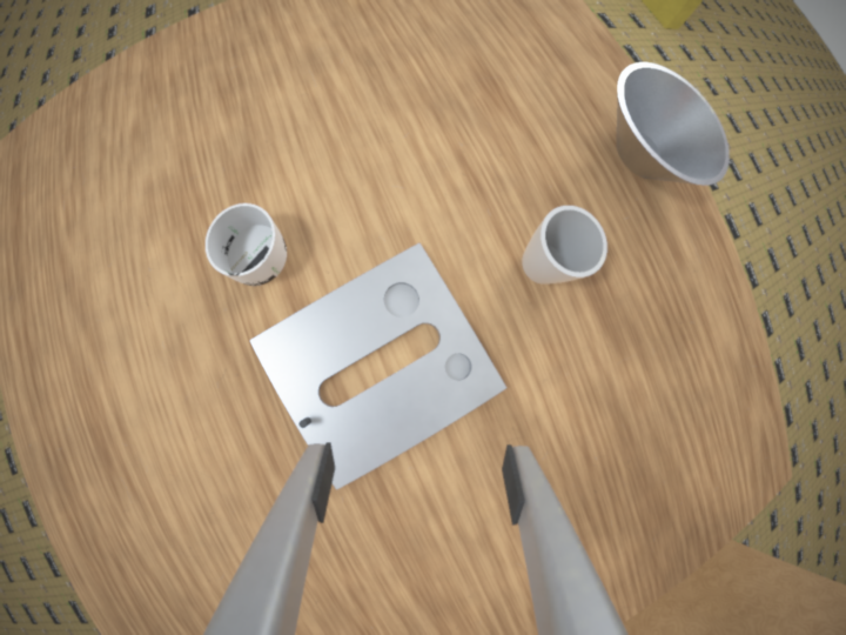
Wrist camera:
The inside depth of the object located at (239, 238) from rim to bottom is 4 cm.
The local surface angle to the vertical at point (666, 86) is 27°.
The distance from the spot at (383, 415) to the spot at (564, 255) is 19 cm.
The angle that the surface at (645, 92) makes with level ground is 63°.
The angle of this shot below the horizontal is 81°.
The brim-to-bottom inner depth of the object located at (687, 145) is 7 cm.
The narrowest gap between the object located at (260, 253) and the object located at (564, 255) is 18 cm.
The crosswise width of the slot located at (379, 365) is 2 cm.
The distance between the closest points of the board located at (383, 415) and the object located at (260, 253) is 3 cm.
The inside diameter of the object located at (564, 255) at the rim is 4 cm.
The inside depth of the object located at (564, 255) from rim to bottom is 6 cm.
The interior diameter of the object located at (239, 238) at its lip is 5 cm.
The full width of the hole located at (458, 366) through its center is 2 cm.
